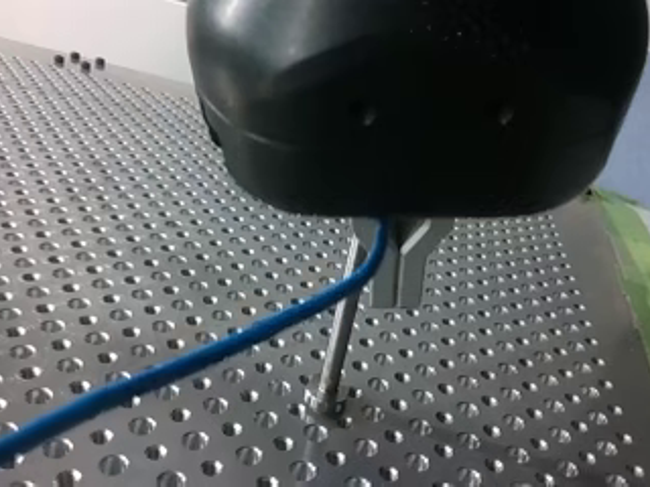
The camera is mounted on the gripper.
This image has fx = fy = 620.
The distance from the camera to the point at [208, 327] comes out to 11.2 inches.
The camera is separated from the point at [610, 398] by 11.4 inches.
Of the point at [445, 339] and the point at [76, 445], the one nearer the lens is the point at [76, 445].
